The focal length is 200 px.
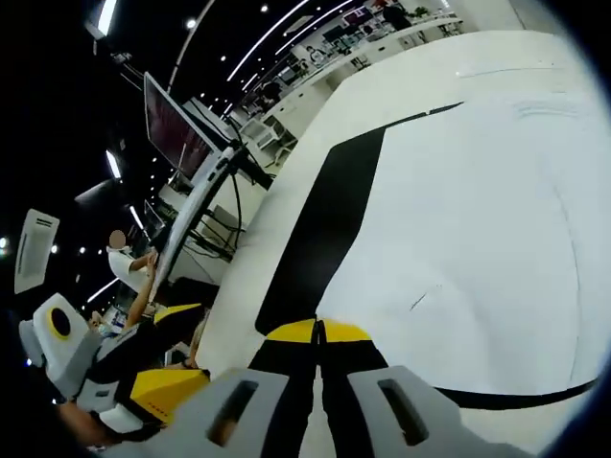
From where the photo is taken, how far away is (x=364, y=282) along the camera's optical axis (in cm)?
14.8

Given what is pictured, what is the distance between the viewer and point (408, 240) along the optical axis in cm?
14.0

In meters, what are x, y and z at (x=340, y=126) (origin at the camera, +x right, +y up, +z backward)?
(0.072, 0.215, -0.383)

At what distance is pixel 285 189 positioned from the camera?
38.0 centimetres

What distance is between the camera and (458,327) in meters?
0.08

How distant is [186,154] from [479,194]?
49.8cm

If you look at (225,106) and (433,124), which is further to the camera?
(225,106)

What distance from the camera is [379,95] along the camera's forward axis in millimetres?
361

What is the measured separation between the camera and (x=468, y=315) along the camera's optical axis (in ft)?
0.26

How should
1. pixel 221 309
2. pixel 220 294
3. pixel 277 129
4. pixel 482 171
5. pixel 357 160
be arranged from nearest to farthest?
pixel 482 171 → pixel 357 160 → pixel 221 309 → pixel 220 294 → pixel 277 129

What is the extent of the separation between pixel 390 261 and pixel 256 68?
6031 mm

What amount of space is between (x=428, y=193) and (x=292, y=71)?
18.999 ft

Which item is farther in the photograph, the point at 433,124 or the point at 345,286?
the point at 433,124

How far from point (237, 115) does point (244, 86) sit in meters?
0.87

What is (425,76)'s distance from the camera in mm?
278

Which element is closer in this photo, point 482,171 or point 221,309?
point 482,171

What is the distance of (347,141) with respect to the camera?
0.32 meters

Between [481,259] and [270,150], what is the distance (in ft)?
10.99

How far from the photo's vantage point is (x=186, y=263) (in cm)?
126.6

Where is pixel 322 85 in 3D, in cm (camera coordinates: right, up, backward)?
(19.9, 183.6, -211.5)

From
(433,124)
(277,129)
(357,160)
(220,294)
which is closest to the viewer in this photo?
(433,124)

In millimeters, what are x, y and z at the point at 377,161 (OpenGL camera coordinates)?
(88, 84, -229)

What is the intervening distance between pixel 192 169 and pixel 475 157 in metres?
0.53
